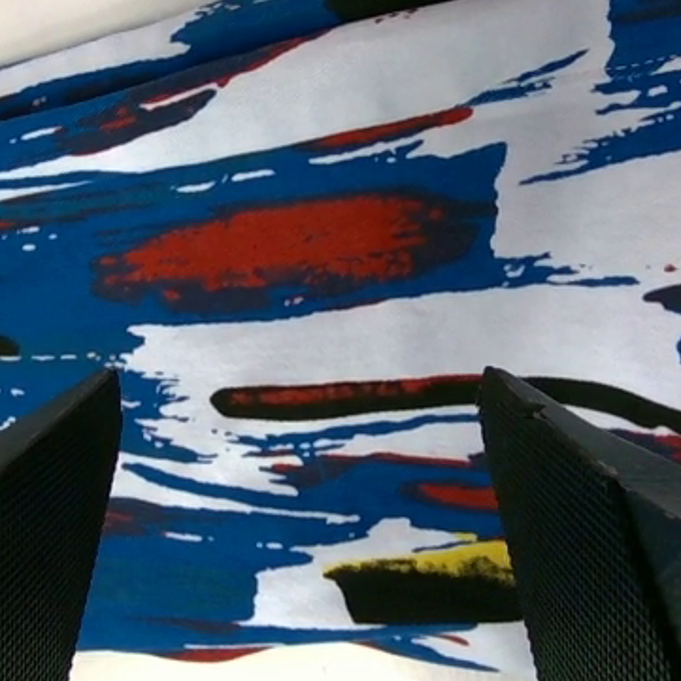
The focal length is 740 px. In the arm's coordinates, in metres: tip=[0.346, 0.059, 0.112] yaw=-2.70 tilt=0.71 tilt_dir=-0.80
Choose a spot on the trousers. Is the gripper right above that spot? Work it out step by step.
Trousers: pixel (329, 244)
Spot straight below the gripper: (372, 299)
Offset right in the picture ≈ -0.015 m
Offset up in the picture ≈ 0.016 m
Picture right, in the arm's axes = (cos(yaw), sin(yaw)) = (cos(-2.70), sin(-2.70)) = (-0.904, -0.427)
Picture up, in the arm's axes = (-sin(yaw), cos(yaw)) = (0.427, -0.904)
Move = offset right × picture right + offset up × picture up = -0.015 × (-0.904, -0.427) + 0.016 × (0.427, -0.904) = (0.020, -0.008) m
New position = tip + move = (0.346, 0.059) + (0.020, -0.008) = (0.366, 0.051) m
Distance to move = √(0.020² + (-0.008)²) = 0.022 m
Lined up (within 0.02 m)? 0.022 ≥ 0.02, so no
